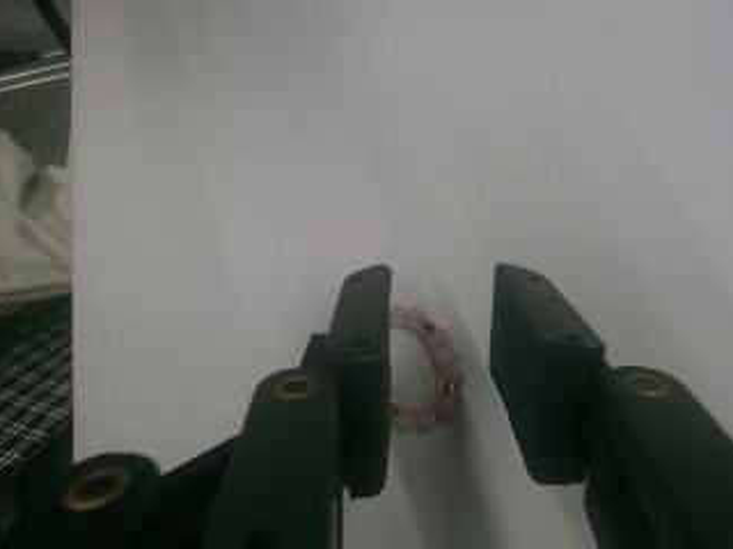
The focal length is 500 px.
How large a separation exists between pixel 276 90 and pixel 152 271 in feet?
0.220

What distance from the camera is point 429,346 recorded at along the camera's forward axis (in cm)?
11.9

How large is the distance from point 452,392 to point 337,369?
0.050 m

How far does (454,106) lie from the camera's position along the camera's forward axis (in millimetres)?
149

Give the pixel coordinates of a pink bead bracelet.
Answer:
(424, 367)

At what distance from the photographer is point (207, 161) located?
0.146 meters

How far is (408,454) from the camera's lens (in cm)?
11.0

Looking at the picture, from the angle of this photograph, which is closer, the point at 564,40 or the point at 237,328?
the point at 237,328

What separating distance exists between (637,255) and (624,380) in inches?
2.93

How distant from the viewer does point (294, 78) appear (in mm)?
157

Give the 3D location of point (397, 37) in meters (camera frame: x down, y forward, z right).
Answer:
(-0.078, 0.162, 0.010)

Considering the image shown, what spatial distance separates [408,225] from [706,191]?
0.083 metres

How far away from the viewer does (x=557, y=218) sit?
0.131 m

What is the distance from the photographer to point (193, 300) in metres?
0.128

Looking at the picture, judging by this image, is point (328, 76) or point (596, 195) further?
point (328, 76)

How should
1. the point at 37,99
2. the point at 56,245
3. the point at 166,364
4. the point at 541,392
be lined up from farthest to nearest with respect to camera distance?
the point at 37,99 → the point at 56,245 → the point at 166,364 → the point at 541,392

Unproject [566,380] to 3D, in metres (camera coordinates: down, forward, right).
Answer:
(0.015, 0.067, 0.028)

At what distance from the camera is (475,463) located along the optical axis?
10.8cm
